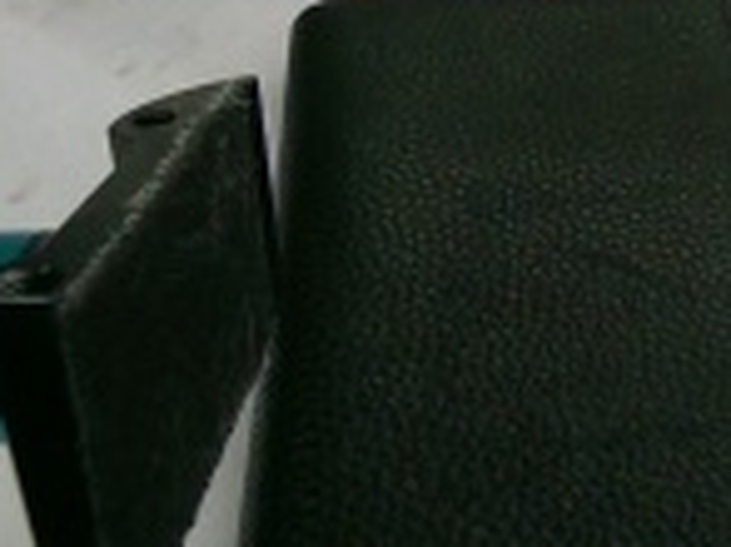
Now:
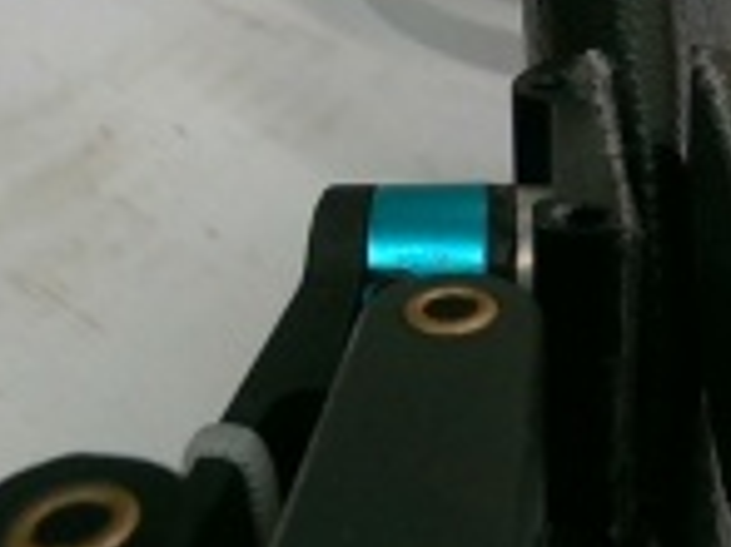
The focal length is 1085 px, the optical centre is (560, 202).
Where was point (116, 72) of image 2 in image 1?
out of view
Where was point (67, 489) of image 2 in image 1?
on the gripper
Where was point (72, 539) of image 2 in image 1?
on the gripper
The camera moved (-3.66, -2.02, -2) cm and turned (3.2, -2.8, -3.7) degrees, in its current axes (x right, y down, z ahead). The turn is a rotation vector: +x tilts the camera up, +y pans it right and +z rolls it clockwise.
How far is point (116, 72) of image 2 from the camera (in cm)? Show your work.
Match in image 1: out of view, so can't triangulate
Estimated depth ~ 29.1 cm
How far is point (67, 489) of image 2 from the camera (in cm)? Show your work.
Match in image 1: it moves with the camera, so can't triangulate
Estimated depth ~ 6.1 cm
